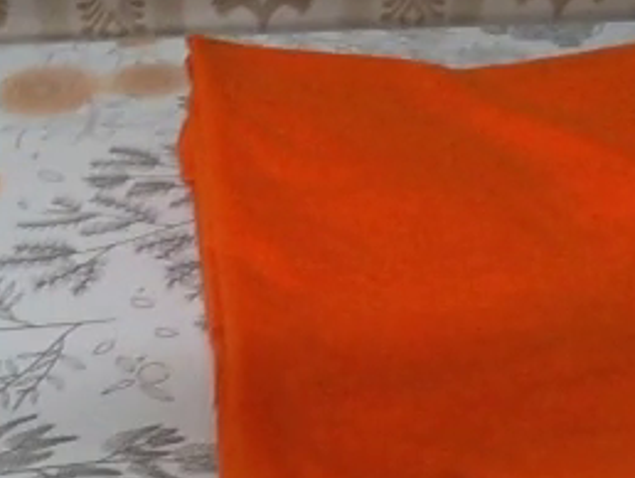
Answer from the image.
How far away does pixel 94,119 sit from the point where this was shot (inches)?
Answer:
14.2 in.
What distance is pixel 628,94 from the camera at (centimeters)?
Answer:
34.3 cm.
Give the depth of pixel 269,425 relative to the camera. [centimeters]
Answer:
21.7 cm.
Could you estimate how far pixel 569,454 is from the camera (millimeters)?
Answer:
221 mm.
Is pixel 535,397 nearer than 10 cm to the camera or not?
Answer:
Nope.
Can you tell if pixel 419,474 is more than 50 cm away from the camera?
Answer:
Nope.
